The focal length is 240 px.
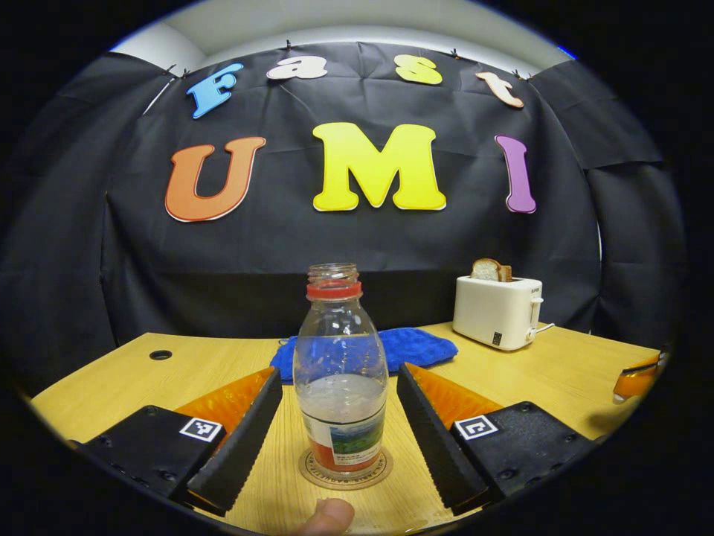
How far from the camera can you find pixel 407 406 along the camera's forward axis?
4.42 inches

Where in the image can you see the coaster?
(347, 484)

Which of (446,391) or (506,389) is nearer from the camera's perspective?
(446,391)

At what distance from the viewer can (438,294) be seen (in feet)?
1.939

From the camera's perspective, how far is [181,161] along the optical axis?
47.9 centimetres

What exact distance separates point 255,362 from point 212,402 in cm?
35.6

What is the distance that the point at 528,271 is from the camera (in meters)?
0.598

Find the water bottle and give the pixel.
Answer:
[340, 372]

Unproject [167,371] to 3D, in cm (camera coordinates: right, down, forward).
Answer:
(-33.8, 21.0, 28.7)

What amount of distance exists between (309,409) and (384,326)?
47.0 cm

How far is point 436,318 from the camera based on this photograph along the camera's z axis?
606 mm

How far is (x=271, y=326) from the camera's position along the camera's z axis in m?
0.531

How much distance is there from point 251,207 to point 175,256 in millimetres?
245

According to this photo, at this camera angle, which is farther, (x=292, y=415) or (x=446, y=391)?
(x=292, y=415)

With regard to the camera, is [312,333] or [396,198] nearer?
[312,333]

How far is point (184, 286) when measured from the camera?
485 mm

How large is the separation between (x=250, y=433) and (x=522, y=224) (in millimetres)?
819

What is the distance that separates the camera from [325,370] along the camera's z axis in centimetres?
11.9

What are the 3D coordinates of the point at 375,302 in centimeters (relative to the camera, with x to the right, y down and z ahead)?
(4.5, 9.2, 55.3)
